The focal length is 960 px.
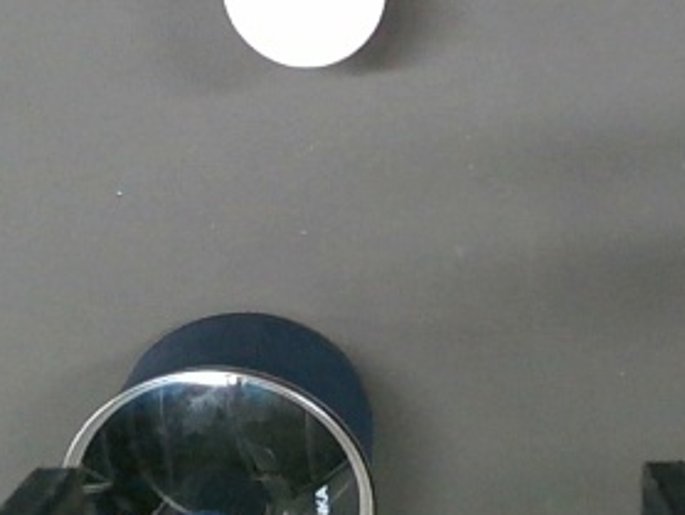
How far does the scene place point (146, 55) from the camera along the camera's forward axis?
0.543 m

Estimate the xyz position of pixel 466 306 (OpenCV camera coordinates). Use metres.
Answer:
(0.076, 0.029, 0.583)

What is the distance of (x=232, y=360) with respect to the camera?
53.7 centimetres

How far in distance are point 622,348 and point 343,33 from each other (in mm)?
270

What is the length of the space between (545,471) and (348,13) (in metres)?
0.327

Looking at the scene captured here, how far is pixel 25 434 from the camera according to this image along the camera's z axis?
25.02 inches

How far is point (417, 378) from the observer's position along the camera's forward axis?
1.974 feet

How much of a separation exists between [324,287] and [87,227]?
0.145m

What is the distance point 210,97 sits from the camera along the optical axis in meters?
0.549

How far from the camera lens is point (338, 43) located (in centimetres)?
45.6

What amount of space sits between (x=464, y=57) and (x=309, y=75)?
89 mm

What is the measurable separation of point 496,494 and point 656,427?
0.366 ft

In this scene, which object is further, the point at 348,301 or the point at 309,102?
the point at 348,301

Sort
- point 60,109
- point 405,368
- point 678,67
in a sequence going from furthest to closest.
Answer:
point 405,368, point 60,109, point 678,67

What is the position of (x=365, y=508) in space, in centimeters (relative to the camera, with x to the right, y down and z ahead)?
(1.4, 13.6, 53.7)

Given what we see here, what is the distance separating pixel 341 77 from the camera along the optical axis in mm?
539

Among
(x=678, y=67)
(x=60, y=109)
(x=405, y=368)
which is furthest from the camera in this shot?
(x=405, y=368)

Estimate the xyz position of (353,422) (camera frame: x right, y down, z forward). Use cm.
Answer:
(0.8, 9.4, 56.5)

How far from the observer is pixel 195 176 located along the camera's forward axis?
566 millimetres

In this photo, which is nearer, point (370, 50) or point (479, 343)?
point (370, 50)

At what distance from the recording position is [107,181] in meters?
0.571

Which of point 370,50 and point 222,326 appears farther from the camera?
point 222,326

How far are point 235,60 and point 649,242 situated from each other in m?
0.265
